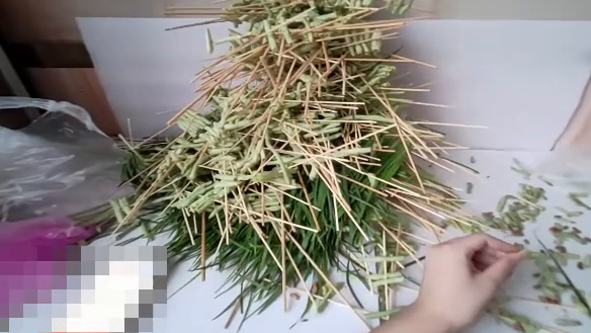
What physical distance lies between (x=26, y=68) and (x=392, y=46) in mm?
865

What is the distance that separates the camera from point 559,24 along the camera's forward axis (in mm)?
493

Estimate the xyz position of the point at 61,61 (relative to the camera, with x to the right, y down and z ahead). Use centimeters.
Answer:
(-54.7, -33.2, 76.3)

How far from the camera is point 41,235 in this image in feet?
1.596

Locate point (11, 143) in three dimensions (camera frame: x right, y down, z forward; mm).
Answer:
(-384, -46, 471)

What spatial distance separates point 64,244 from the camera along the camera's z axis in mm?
502

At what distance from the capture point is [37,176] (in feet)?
1.616

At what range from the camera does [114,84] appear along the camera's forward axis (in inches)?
30.71

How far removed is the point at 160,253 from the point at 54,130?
10.88 inches

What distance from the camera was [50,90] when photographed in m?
0.826

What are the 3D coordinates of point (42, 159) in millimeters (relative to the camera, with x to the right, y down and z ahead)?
(-344, -17, 475)

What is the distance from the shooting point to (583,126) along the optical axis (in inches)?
25.00

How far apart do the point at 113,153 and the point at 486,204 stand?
634 millimetres

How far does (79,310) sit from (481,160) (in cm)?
74.1

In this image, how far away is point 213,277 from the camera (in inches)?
17.50

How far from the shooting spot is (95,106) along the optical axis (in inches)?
33.30
